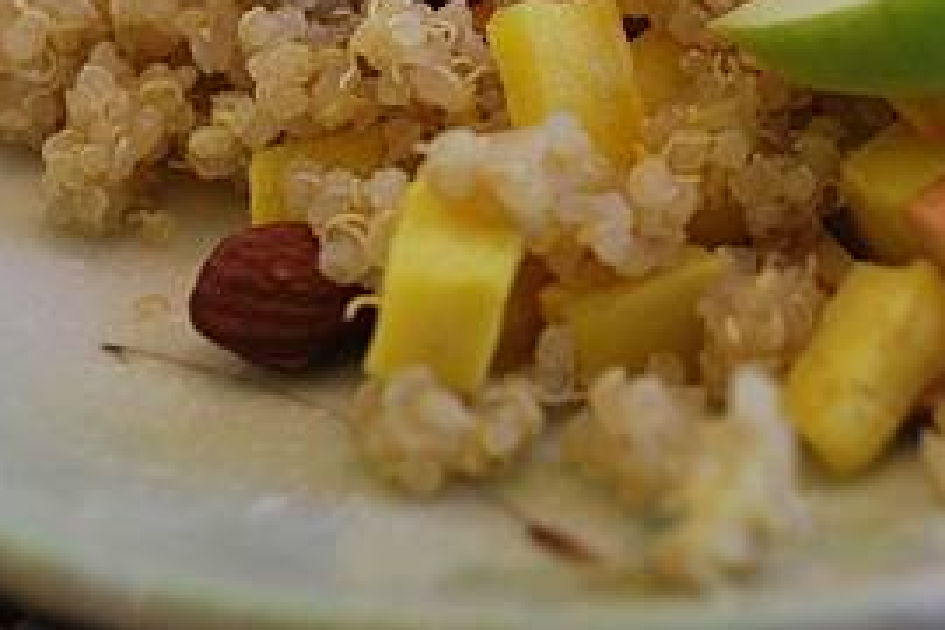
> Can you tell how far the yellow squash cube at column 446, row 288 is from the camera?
Approx. 33.4 cm
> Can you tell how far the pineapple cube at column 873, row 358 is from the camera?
Approx. 32.3 cm
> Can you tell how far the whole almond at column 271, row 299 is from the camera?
Approx. 35.2 cm
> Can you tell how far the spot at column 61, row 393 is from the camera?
Approx. 35.1 cm
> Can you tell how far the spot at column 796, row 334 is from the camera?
Approx. 33.4 cm
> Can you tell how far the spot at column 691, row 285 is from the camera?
Approx. 34.1 cm
